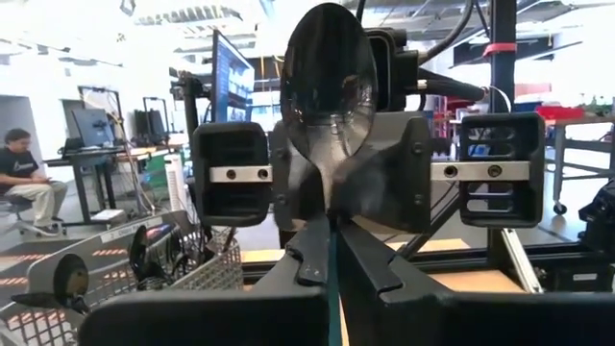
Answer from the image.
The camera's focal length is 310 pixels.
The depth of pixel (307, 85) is 103 millimetres.
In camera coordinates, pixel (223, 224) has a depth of 183 millimetres.
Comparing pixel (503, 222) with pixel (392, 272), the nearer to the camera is pixel (392, 272).
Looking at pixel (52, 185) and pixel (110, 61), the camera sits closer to pixel (52, 185).
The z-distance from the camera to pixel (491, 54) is 586 millimetres.
